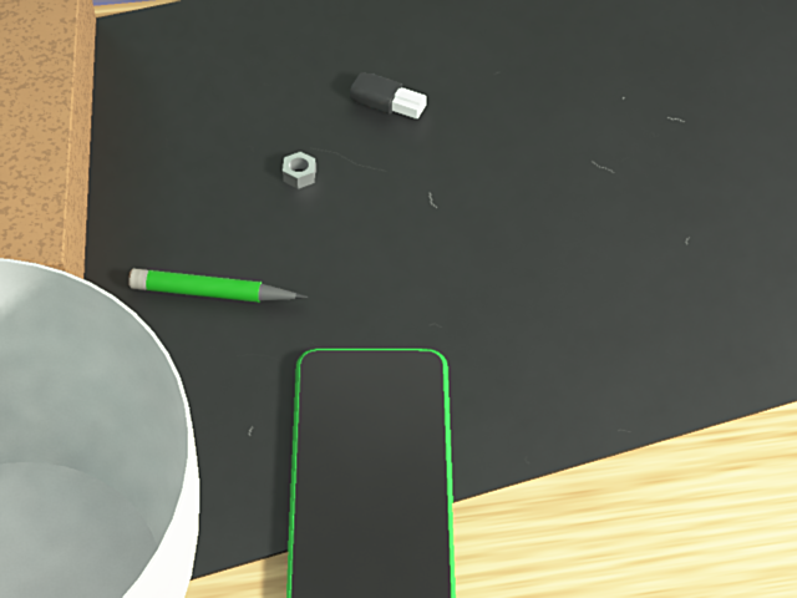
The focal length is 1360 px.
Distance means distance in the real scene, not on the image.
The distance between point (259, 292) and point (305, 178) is 8 centimeters.
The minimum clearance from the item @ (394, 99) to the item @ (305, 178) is 5 centimeters.
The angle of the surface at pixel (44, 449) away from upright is 24 deg.
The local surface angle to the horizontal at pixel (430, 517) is 0 deg.
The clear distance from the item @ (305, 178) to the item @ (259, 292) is 7 centimeters.
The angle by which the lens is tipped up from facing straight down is 37 deg.
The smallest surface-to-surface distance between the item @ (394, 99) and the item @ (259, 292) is 13 centimeters.
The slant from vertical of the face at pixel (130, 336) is 2 deg.
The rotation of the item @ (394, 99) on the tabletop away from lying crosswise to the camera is 24 deg.
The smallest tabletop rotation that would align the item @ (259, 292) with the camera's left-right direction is 7 deg.
